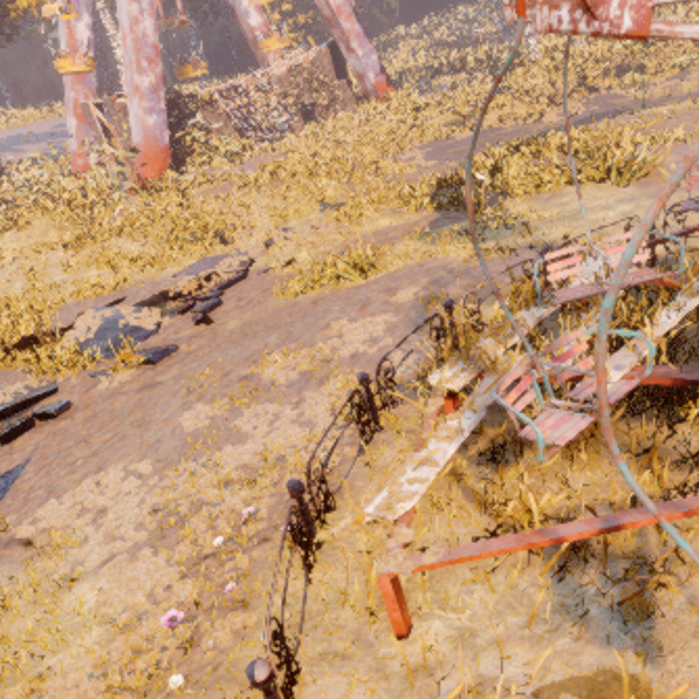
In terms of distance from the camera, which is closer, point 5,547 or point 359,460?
point 359,460

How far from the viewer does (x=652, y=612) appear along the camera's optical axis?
425 centimetres

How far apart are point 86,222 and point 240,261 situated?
984cm

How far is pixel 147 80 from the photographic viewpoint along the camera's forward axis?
1258 inches

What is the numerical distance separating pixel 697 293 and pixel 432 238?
7.95 m

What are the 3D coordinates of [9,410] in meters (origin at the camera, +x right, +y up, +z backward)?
(-5.74, -1.12, -11.82)

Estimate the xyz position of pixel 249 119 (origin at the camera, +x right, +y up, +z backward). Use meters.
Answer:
(-4.84, 11.17, -36.36)

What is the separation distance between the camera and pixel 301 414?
8.49 metres

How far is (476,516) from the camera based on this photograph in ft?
19.1

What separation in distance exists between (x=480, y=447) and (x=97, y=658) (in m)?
4.08

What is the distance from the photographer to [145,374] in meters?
12.1

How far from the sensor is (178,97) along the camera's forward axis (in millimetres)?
36040

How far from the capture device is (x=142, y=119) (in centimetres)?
3204

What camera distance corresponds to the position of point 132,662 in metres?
5.20

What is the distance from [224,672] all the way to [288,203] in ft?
55.9

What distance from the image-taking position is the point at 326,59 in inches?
1598

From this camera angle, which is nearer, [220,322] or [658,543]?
[658,543]

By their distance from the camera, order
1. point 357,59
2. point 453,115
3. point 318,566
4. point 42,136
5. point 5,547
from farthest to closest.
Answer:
1. point 42,136
2. point 357,59
3. point 453,115
4. point 5,547
5. point 318,566

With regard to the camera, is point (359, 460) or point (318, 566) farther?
point (359, 460)

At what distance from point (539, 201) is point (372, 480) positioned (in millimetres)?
10577

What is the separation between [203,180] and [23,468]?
20.2m

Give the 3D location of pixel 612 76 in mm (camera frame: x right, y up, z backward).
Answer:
(12479, 12553, -32903)

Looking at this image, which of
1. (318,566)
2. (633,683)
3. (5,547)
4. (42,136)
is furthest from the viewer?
(42,136)
